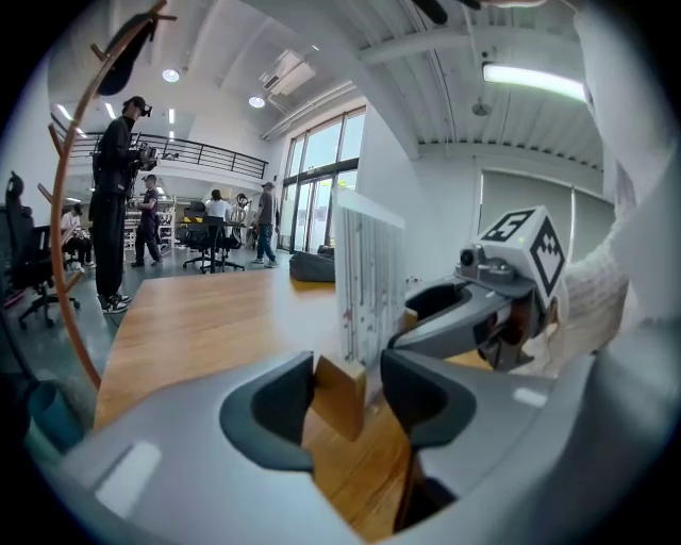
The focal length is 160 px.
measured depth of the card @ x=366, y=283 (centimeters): 8.7
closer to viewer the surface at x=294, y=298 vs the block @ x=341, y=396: block @ x=341, y=396
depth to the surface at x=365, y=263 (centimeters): 8.9
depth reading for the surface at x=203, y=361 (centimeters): 19.3
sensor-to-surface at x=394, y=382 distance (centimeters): 7.5
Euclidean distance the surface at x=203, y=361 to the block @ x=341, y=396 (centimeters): 26.2
